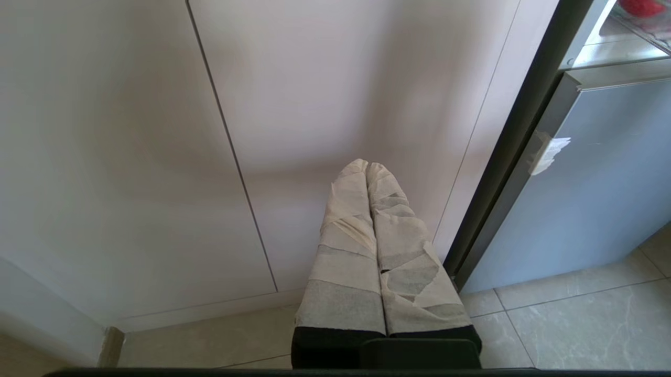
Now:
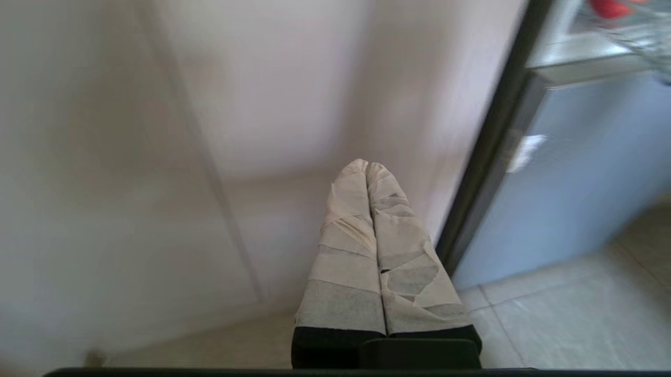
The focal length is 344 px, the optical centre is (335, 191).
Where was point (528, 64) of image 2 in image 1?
[563, 65]
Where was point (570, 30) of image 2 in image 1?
[607, 31]
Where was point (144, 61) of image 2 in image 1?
[174, 50]
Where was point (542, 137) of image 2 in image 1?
[568, 140]
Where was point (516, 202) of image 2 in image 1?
[538, 206]
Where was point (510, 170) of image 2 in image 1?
[534, 173]
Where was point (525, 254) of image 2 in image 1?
[543, 259]
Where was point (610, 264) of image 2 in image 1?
[634, 275]
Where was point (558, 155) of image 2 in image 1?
[585, 160]
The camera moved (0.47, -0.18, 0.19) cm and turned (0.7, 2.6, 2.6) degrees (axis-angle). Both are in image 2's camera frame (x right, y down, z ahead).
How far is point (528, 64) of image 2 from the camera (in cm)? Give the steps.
In image 1: (563, 65)
Lens distortion: small
Without the rotation = (563, 65) rotated by (-0.7, -2.6, -2.6) degrees = (535, 64)
Shift in x = 535 - 528 = 7 px, too small to triangulate
Depth: about 58.3 cm
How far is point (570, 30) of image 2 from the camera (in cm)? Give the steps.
In image 1: (607, 31)
Lens distortion: small
Without the rotation = (607, 31) rotated by (-0.7, -2.6, -2.6) degrees = (574, 30)
Shift in x = 574 - 570 = 4 px, too small to triangulate
Depth: about 56.3 cm
